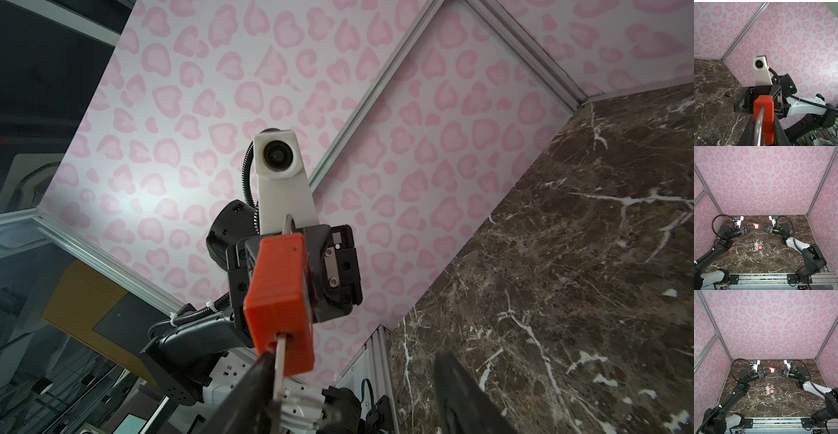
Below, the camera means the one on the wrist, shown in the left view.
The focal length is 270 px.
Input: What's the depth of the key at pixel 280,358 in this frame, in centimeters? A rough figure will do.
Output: 9 centimeters
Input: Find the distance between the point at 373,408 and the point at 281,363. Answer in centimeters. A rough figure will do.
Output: 57 centimeters
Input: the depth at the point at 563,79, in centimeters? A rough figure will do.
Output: 59 centimeters
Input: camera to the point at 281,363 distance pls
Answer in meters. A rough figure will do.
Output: 0.09 meters
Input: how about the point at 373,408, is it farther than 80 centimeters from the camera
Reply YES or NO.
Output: NO
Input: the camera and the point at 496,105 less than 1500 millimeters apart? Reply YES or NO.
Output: YES
